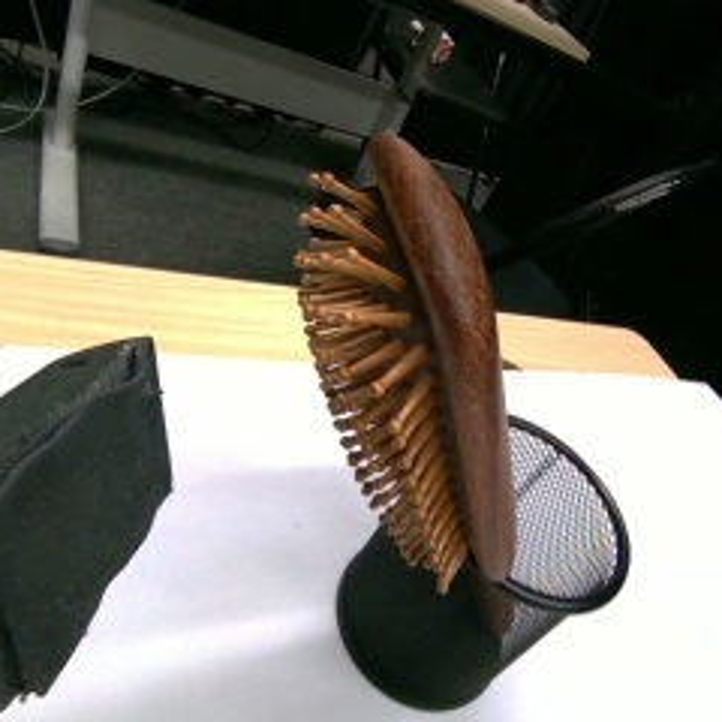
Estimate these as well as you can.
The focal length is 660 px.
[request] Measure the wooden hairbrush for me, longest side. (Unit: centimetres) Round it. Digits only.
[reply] 11
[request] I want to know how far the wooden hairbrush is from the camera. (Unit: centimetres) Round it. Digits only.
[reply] 14
